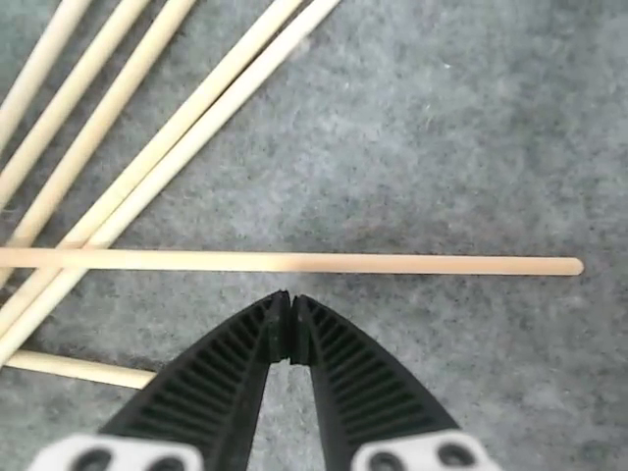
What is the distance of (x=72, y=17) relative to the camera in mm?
130

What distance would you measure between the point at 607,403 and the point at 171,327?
0.147 metres

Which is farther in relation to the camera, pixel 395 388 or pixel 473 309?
pixel 473 309

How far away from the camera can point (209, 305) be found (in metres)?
0.142

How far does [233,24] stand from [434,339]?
0.116 m

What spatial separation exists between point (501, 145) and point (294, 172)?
0.065 metres

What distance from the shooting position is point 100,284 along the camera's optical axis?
0.141 m

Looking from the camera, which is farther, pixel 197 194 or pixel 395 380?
pixel 197 194

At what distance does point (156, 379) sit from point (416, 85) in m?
0.108

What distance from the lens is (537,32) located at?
0.441 feet

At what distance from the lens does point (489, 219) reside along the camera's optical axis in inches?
5.54

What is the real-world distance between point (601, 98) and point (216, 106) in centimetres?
11.8

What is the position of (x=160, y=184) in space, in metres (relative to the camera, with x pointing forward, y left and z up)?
(0.133, 0.049, 0.015)

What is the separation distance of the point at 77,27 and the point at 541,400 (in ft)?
0.616

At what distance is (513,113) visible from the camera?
0.137 metres

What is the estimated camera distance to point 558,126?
138mm

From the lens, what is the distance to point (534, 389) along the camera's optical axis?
14.8cm

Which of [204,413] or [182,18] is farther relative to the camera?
[182,18]

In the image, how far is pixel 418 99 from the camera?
0.446 feet

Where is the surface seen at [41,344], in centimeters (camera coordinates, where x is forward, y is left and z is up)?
(14.3, 9.1, -3.5)

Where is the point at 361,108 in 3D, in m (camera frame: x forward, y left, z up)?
(0.136, -0.012, 0.039)
